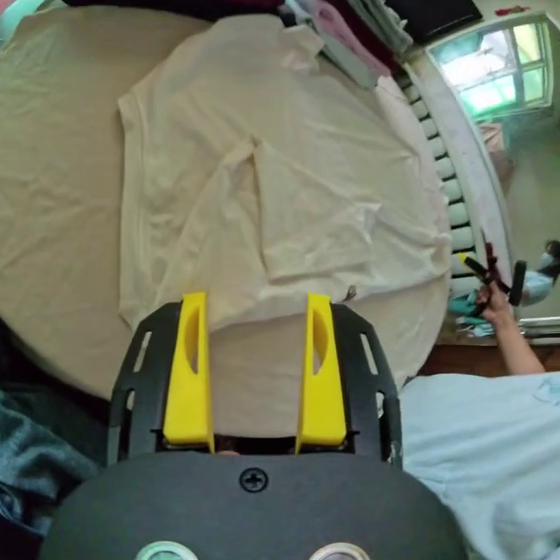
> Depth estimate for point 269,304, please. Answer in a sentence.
In this image, the depth of point 269,304 is roughly 0.261 m.
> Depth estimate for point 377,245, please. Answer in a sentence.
In this image, the depth of point 377,245 is roughly 0.424 m.
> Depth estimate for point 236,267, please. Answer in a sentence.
In this image, the depth of point 236,267 is roughly 0.242 m.
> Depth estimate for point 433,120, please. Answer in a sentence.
In this image, the depth of point 433,120 is roughly 1.185 m.
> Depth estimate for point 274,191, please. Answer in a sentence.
In this image, the depth of point 274,191 is roughly 0.287 m.
